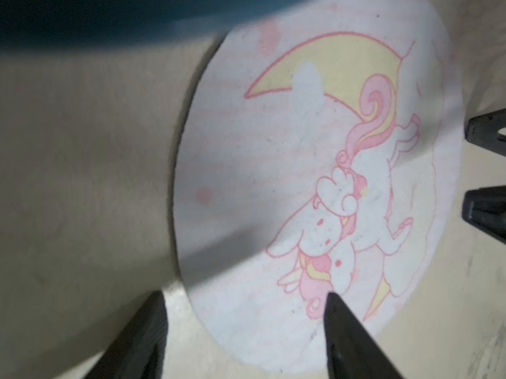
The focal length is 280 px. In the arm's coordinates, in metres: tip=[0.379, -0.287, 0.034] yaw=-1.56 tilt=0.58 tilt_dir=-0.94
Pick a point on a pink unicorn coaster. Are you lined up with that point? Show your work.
Pink unicorn coaster: at (320, 154)
Going straight down, the gripper lands at: (238, 284)
Gap right in the picture: about 0.038 m
Gap up in the picture: about 0.047 m
Picture right, in the arm's axes = (cos(yaw), sin(yaw)) = (cos(-1.56), sin(-1.56)) = (0.011, -1.000)
Picture up, in the arm's axes = (-sin(yaw), cos(yaw)) = (1.000, 0.011)
Move = gap right * picture right + gap up * picture up = 0.038 * (0.011, -1.000) + 0.047 * (1.000, 0.011) = (0.047, -0.037) m
Goal = tip + move = (0.379, -0.287) + (0.047, -0.037) = (0.426, -0.324) m
Distance to move = sqrt(0.047^2 + (-0.037)^2) = 0.060 m
Lined up (within 0.02 m)? 0.060 >= 0.02, so no
